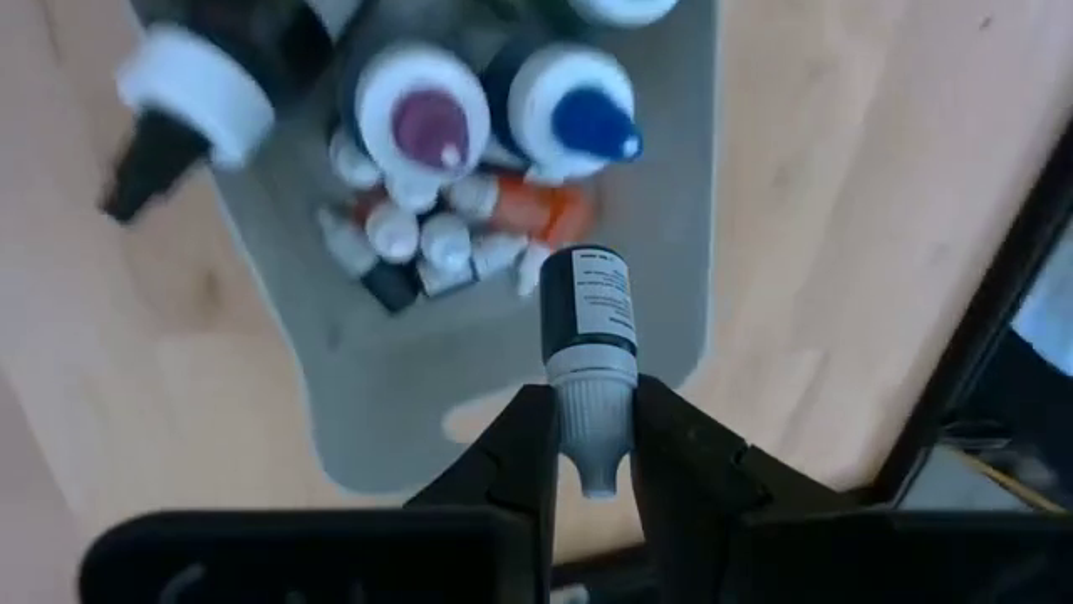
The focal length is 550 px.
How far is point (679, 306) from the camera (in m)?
0.296
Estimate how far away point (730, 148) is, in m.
0.255
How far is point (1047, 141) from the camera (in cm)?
33.1
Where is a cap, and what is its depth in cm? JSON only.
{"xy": [389, 223], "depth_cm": 20.2}
